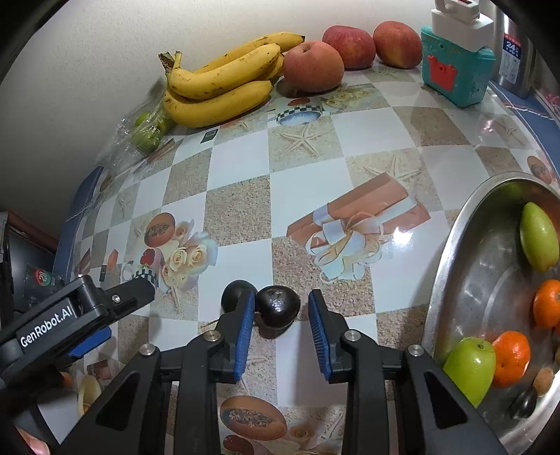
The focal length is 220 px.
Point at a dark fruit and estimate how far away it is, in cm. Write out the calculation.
Position in the image: (279, 303)
Opposite edges: (278, 285), (278, 329)
Span in the image = 329 − 285 = 44 px
True span ≈ 2.6 cm
Distance = focal length × true span / span in the image = 220 × 2.6 / 44 = 13.0 cm
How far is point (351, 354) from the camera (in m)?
0.070
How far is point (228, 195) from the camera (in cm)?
18.9
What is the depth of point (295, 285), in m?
0.142
